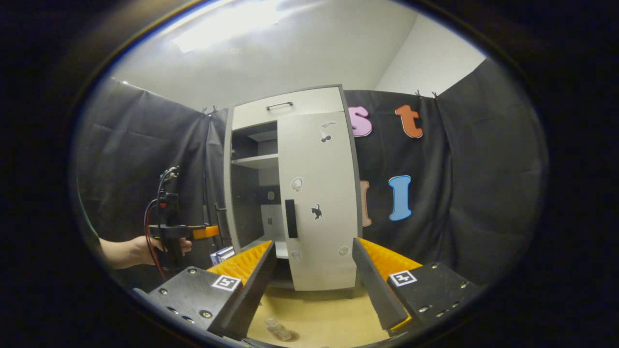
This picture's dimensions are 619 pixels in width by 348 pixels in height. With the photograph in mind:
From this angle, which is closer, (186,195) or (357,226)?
(357,226)

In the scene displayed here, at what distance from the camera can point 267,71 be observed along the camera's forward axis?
1.743 metres

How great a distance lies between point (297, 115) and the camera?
1.890 feet

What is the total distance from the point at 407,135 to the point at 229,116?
1.073 meters

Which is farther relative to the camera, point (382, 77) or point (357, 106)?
point (382, 77)

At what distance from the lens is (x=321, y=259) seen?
51.5 centimetres

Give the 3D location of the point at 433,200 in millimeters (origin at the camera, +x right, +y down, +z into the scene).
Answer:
(857, 178, 818)

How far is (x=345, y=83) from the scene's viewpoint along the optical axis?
7.194 ft

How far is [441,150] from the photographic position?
2.671 ft

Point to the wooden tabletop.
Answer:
(329, 316)

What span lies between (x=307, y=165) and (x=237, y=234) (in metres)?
0.446

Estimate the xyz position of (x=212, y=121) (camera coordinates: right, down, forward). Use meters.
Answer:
(-0.810, -0.534, 1.022)

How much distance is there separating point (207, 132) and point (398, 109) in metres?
1.455

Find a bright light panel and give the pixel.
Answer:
(227,24)

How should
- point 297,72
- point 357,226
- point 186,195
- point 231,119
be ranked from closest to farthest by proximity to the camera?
point 357,226
point 231,119
point 186,195
point 297,72

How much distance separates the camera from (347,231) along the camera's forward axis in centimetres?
51.1

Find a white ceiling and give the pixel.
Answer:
[300,53]

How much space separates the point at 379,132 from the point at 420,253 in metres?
1.047

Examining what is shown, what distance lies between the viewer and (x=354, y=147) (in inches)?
20.87

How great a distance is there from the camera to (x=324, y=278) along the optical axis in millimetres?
505
